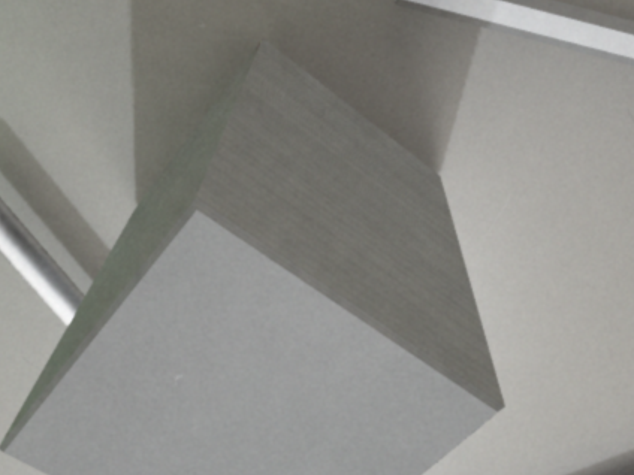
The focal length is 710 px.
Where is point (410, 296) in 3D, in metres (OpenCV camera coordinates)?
(0.015, 0.009, 0.112)

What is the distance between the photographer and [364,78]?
0.547ft

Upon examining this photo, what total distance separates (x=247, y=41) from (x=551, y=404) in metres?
0.137

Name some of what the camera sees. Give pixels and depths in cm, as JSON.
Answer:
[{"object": "block", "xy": [268, 335], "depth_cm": 9.9}]

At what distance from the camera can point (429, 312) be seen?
0.112 metres

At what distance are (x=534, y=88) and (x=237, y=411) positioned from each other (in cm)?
10.6

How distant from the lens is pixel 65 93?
0.171 metres

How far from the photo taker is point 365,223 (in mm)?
121

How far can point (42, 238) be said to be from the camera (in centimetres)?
19.1

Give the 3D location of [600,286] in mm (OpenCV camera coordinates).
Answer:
(77, 13, 192)

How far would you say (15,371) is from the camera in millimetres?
214

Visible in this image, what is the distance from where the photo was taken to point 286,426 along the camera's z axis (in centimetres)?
10.7

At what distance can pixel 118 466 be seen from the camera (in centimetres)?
11.3
